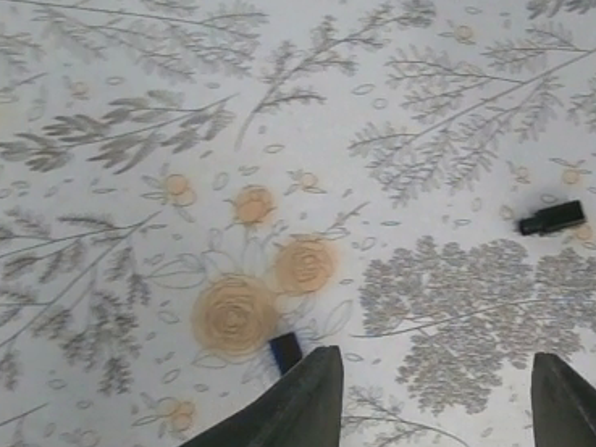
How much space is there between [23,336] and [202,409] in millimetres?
88

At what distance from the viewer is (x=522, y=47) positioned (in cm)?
36.8

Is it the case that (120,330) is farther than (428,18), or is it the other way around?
(428,18)

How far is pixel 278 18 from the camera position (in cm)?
38.0

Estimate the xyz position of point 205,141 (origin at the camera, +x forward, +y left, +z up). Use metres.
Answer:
(0.367, 0.043, 0.040)

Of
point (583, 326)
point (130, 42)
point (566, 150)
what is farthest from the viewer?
point (130, 42)

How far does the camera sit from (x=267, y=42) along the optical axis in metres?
0.377

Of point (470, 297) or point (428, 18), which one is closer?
point (470, 297)

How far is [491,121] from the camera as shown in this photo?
0.360m

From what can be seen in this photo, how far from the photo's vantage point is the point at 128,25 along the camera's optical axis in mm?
383

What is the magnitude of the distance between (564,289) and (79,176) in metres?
0.245

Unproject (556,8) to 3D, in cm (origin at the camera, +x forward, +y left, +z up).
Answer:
(37.2, -14.3, 12.0)

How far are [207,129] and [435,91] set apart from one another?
118 millimetres

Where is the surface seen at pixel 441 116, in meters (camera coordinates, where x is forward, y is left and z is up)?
(0.362, -0.076, 0.056)

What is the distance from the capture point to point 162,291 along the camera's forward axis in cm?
35.1

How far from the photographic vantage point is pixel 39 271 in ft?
1.170

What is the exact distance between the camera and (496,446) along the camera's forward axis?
0.322 metres

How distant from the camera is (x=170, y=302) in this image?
1.145 feet

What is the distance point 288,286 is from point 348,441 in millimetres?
80

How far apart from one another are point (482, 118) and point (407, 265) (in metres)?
0.089

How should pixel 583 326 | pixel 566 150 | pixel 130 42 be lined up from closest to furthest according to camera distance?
1. pixel 583 326
2. pixel 566 150
3. pixel 130 42

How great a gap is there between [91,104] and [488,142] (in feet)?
0.653

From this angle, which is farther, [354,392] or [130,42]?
[130,42]
